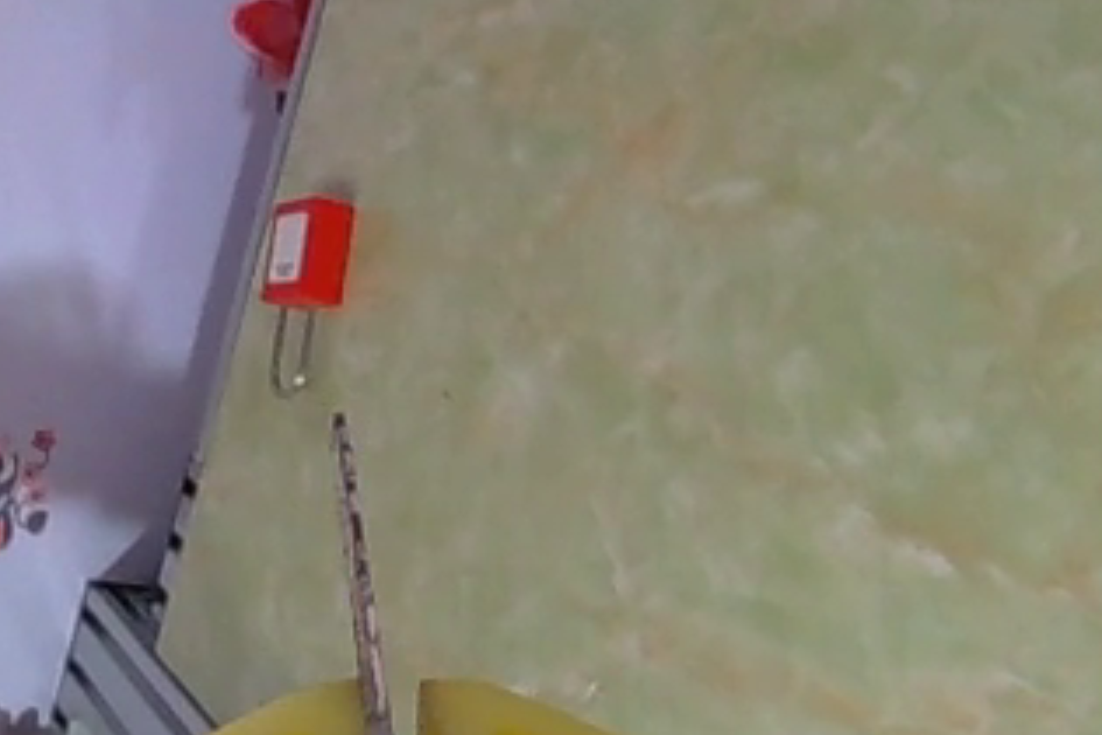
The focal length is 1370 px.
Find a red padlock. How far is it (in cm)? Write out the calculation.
Position in the image: (306, 253)
Opposite edges: (287, 395), (317, 198)
Apparent size = sqrt((317 - 287)^2 + (395 - 198)^2) = 199 px
True size ≈ 9.1 cm
Distance from the camera = focal length * true size / apparent size = 1370 * 9.1 / 199 = 62.6 cm
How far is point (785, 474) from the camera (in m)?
0.365
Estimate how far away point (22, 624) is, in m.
0.740
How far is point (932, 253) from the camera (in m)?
0.342
